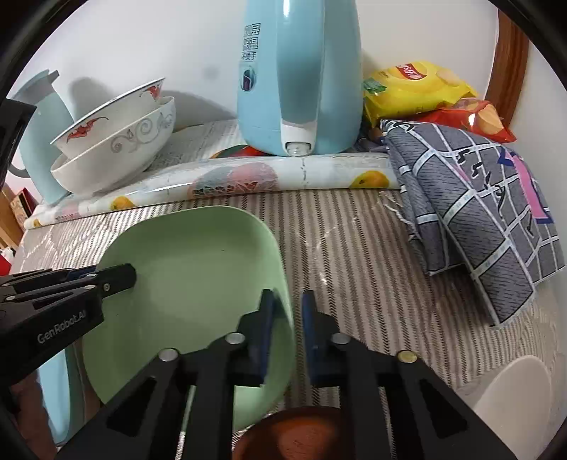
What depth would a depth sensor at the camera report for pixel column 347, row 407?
about 47 millimeters
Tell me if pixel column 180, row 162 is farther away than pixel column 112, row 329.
yes
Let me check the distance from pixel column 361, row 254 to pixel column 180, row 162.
about 226 millimeters
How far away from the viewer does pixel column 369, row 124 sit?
about 226 millimeters
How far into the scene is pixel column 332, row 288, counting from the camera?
about 141 millimeters
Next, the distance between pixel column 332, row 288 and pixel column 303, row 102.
about 133 millimeters
